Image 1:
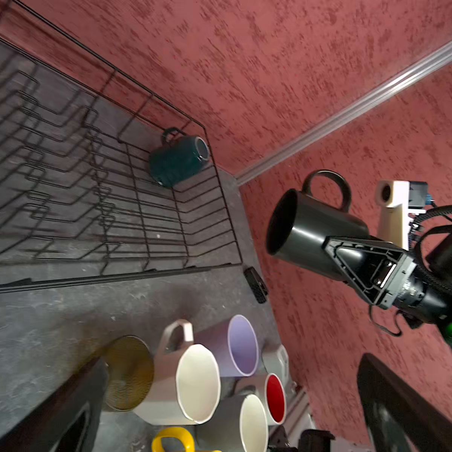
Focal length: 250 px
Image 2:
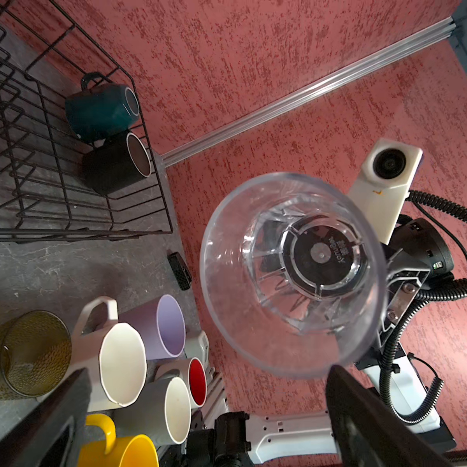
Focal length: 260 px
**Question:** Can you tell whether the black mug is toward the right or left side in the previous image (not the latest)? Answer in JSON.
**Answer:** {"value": "right"}

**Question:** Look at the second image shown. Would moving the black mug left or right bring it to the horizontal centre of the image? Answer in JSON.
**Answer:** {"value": "right"}

